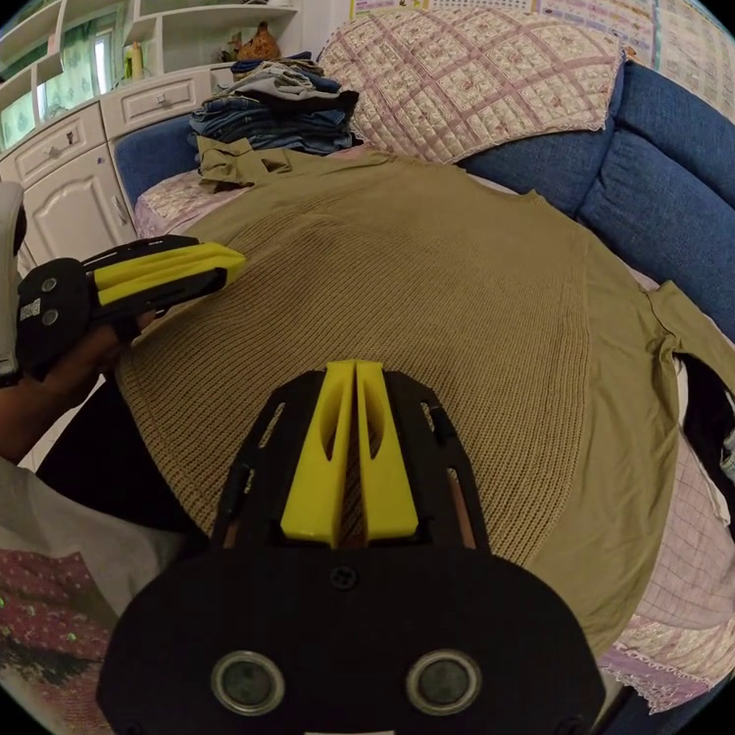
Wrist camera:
Does the camera see the spot at pixel (548, 338) from a shorter distance than the spot at pixel (582, 487)? Answer yes or no. Answer: no
How far away from the viewer does the spot at pixel (457, 134) sit (cm)? Just the number. Answer: 90.7
Please estimate how far the spot at pixel (457, 134) lies from the spot at pixel (595, 448). I need it in cm. Just the number. Answer: 126.7
The spot at pixel (595, 448) — depth (cm)? Just the number. Answer: 31.1
Can you tell how far the spot at pixel (545, 182) is from the camera (cm)? Just the number. Answer: 84.4
What distance separates the spot at pixel (452, 190) from the camera (cm)? Just the number. Answer: 86.5
From where this photo was taken, how far away is the spot at pixel (325, 267) (cm)? Just the number. Answer: 51.8
Tell me how far it is between the spot at pixel (582, 487) and the spot at pixel (452, 190). I need it in cm. Just the number. Answer: 99.2
